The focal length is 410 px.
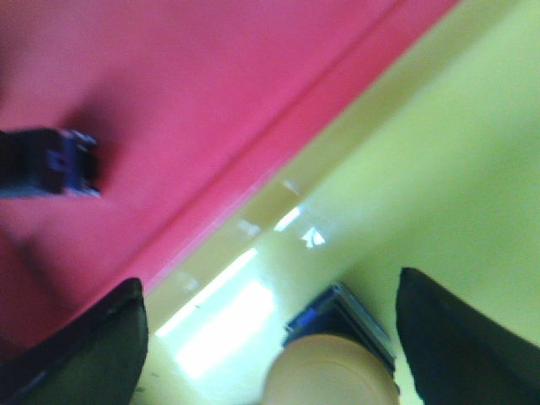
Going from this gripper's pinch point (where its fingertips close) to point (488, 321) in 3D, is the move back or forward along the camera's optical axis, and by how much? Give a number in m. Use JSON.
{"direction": "back", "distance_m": 0.031}

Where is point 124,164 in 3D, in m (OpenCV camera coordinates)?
(-0.072, -0.014, 0.210)

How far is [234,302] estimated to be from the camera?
19.8 cm

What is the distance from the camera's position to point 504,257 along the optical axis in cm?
17.3

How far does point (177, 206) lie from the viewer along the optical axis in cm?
20.4

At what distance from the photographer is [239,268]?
197mm

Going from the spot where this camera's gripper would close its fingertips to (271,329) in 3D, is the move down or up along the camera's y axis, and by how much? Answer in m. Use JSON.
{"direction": "down", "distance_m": 0.032}

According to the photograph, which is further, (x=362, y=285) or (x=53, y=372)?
(x=362, y=285)

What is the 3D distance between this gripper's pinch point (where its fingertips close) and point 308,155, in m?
0.072

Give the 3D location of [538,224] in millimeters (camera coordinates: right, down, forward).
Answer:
(110, 13, 170)

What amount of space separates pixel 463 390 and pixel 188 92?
0.168 m

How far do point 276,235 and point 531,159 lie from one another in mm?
111

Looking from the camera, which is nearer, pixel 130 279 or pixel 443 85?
pixel 130 279

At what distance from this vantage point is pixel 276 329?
0.635ft

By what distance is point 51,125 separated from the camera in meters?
0.219

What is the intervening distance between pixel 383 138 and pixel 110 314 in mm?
135

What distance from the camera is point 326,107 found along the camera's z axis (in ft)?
0.523

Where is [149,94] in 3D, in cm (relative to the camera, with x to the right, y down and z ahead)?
(-5.9, -4.9, 20.7)

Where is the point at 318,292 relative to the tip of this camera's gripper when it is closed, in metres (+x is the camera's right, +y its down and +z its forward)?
(0.020, 0.013, 0.072)

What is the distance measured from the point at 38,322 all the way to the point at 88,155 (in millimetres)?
86

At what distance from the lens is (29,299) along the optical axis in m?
0.212

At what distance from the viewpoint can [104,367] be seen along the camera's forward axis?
88mm

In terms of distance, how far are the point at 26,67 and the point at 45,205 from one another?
0.074 m

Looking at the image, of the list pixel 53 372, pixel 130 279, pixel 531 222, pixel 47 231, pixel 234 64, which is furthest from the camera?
pixel 47 231

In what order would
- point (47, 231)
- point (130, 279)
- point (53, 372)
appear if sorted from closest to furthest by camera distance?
point (53, 372) < point (130, 279) < point (47, 231)

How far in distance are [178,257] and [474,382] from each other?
0.403 ft

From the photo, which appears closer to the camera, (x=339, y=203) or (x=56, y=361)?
(x=56, y=361)
